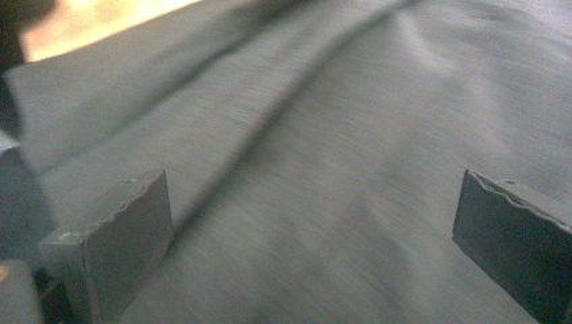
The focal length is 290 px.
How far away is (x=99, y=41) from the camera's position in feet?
0.765

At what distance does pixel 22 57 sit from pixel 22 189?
4.91 inches

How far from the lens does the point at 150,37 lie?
9.11 inches

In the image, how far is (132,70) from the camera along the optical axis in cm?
21.6

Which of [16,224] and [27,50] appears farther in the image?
[27,50]

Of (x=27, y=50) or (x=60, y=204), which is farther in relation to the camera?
(x=27, y=50)

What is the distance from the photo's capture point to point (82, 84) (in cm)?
21.3

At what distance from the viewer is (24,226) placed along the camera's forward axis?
0.167 metres

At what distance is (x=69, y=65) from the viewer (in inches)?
8.75

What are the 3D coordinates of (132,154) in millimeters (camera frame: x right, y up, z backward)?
(-96, 4, -183)

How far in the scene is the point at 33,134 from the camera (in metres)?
0.195

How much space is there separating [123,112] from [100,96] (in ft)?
0.084

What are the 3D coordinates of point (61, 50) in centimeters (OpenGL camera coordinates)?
(-18.0, 8.9, -23.4)

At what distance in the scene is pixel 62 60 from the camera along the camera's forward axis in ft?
0.738

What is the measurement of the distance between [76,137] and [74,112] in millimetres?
21

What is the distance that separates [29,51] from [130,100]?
11.3cm

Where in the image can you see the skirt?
(324,135)
